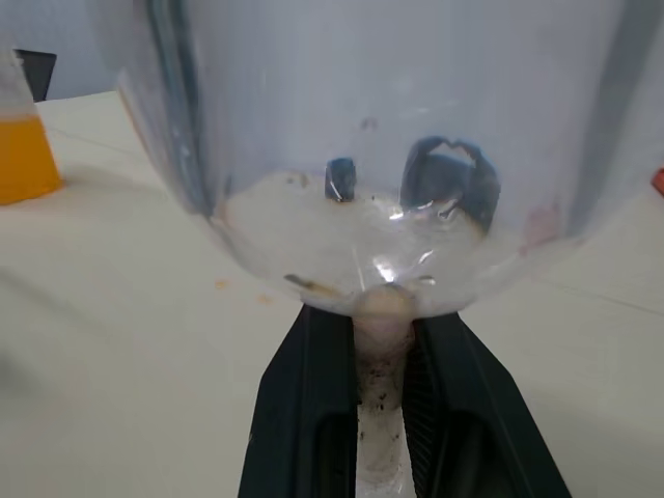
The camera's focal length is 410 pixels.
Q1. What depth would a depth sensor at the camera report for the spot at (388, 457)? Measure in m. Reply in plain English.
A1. Approximately 0.09m.

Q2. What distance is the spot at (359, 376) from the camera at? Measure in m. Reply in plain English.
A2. Looks like 0.08m.

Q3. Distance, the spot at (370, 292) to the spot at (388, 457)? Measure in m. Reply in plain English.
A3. Best guess: 0.04m.

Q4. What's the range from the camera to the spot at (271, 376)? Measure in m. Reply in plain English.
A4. I'd estimate 0.06m.

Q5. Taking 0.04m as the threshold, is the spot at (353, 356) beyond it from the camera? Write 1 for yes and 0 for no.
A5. 1

